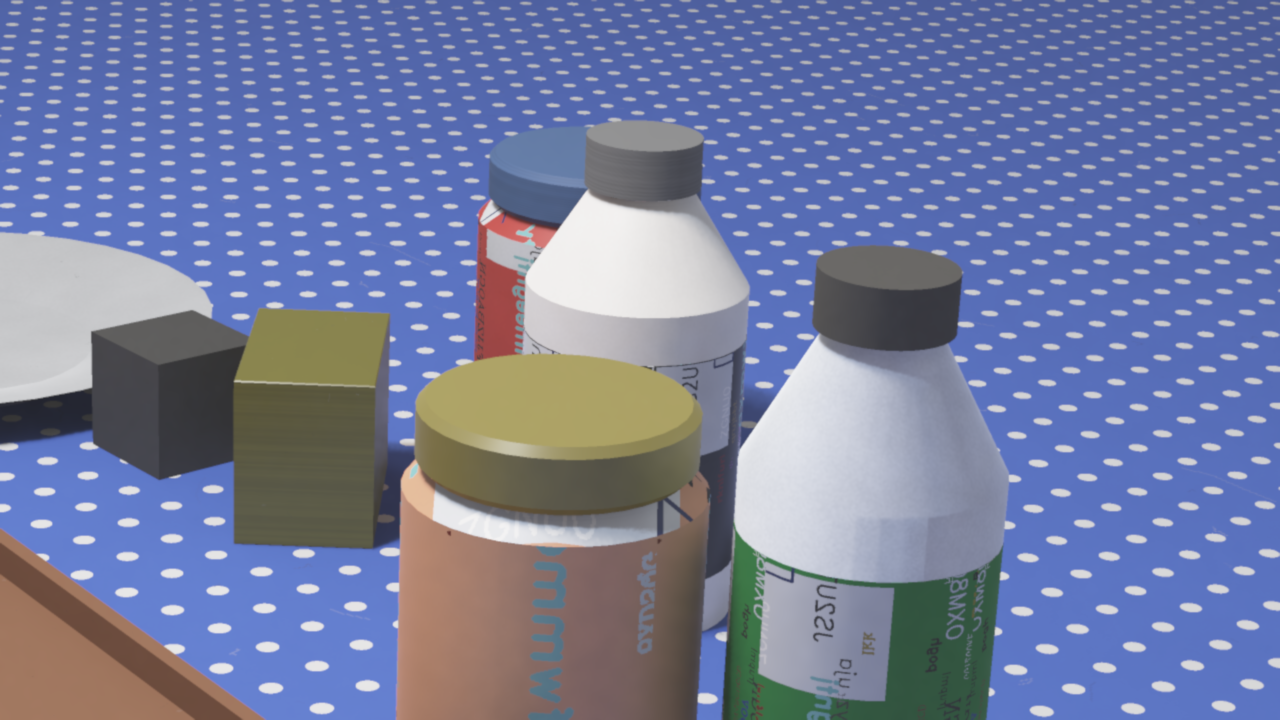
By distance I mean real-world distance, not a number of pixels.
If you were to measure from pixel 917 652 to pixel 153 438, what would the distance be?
321 millimetres

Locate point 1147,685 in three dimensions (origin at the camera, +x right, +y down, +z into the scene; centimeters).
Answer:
(13.0, 8.4, 74.8)

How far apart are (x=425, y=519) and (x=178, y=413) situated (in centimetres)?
25.7

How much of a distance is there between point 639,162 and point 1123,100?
2.136 ft

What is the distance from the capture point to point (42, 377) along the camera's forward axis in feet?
2.991

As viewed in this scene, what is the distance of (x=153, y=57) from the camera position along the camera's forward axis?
4.349 ft

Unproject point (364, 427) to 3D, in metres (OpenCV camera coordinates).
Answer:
(-0.075, 0.018, 0.794)

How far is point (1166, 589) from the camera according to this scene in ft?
2.646

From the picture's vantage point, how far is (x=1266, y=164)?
124.1 cm

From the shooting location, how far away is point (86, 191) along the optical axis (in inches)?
44.08

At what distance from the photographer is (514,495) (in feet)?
1.943

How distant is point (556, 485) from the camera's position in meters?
0.590

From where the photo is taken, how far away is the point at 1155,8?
1530 millimetres

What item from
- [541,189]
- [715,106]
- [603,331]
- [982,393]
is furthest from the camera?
[715,106]

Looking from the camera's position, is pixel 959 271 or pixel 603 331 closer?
pixel 959 271

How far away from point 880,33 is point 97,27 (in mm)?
382

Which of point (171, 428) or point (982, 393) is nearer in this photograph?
point (171, 428)
